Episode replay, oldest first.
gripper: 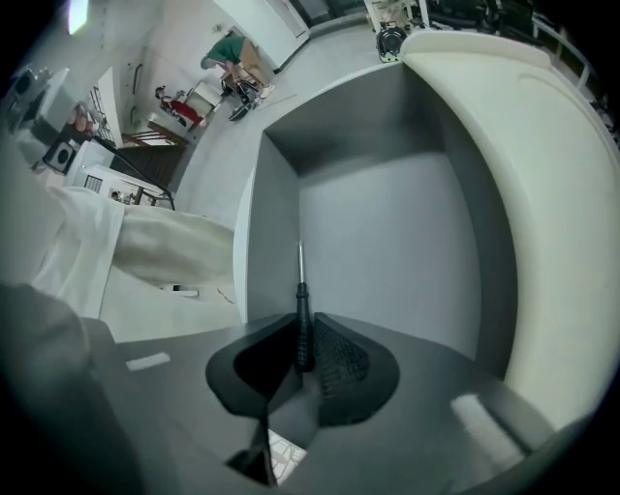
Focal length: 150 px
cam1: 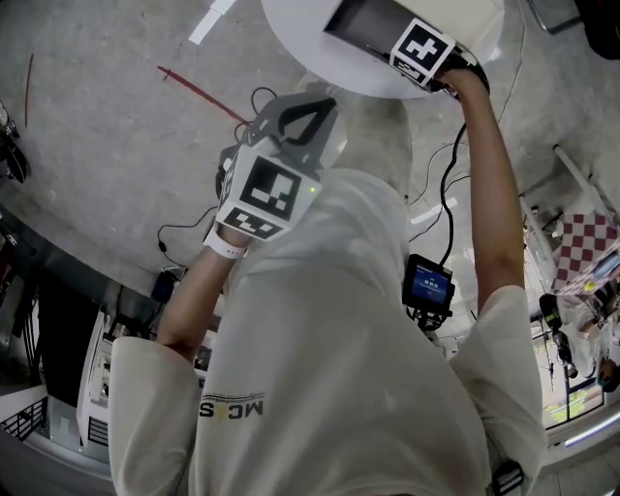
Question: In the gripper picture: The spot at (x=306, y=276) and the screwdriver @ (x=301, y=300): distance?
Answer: 2.2 cm

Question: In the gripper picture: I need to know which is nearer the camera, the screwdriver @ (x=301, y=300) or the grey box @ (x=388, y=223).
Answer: the grey box

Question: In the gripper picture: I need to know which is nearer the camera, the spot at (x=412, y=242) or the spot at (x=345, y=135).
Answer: the spot at (x=412, y=242)

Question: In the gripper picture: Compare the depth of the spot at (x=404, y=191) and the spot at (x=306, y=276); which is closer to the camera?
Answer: the spot at (x=404, y=191)

